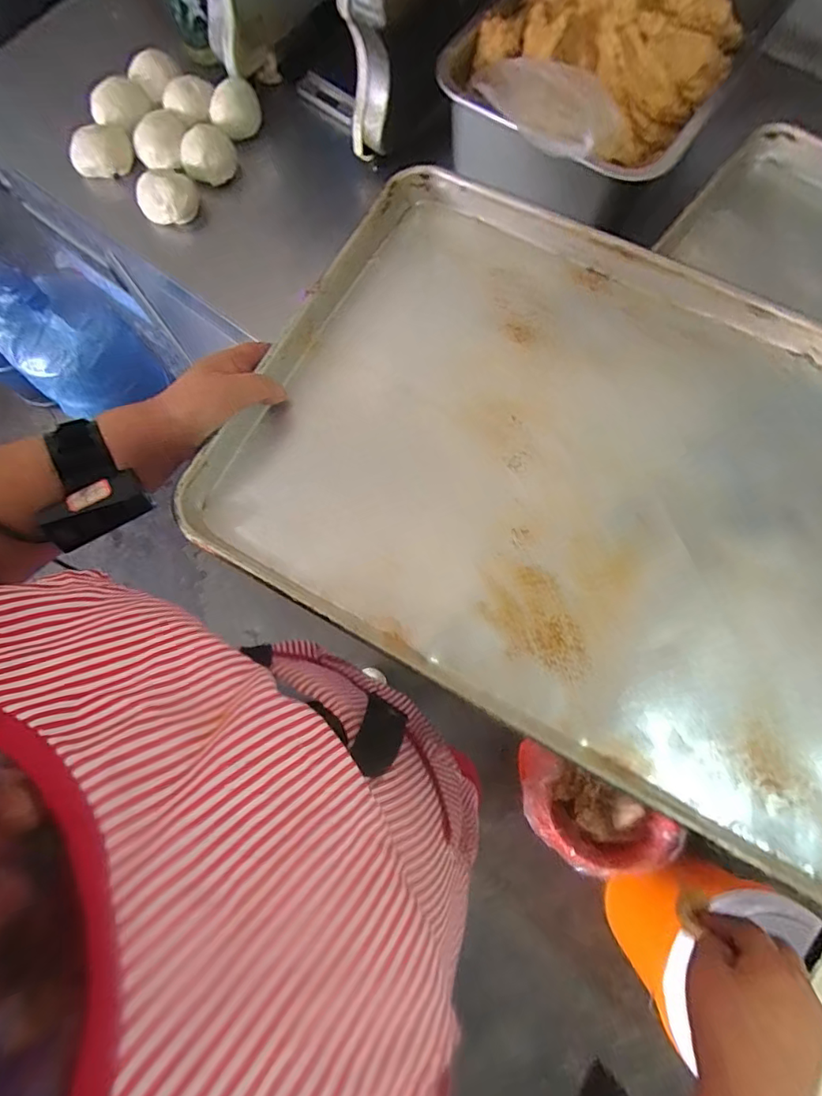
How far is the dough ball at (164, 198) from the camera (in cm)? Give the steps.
Opposite edges: (135, 198), (200, 198)
Actual span ≈ 8.3 cm
Apparent span = 200 − 135 = 65 px
Focal length ≈ 500 px
Depth = focal length × actual span / apparent span = 500 × 8.3 / 65 = 63.8 cm
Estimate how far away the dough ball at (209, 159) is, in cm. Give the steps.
Opposite edges: (209, 123), (209, 186)
Actual span ≈ 8.3 cm
Apparent span = 186 − 123 = 63 px
Depth = focal length × actual span / apparent span = 500 × 8.3 / 63 = 65.9 cm
